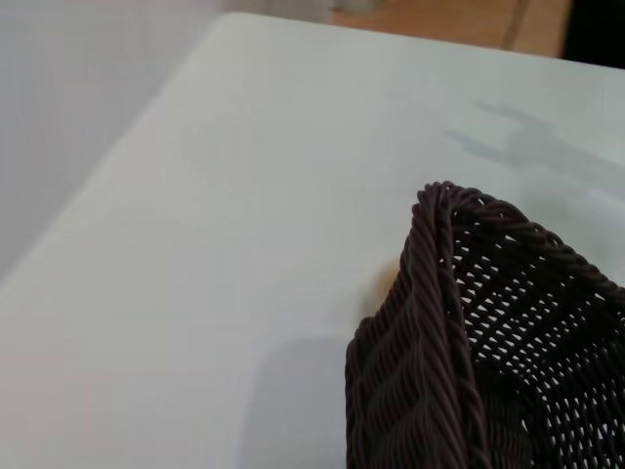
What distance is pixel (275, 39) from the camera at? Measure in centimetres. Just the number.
75
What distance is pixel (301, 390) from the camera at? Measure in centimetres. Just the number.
42
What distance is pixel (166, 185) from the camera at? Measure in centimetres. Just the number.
56
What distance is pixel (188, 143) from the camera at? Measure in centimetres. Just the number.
61
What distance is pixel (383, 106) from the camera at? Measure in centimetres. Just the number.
66
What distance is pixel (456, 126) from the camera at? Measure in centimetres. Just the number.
63
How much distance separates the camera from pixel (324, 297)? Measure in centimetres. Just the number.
47
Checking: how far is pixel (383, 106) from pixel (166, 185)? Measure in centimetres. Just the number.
26
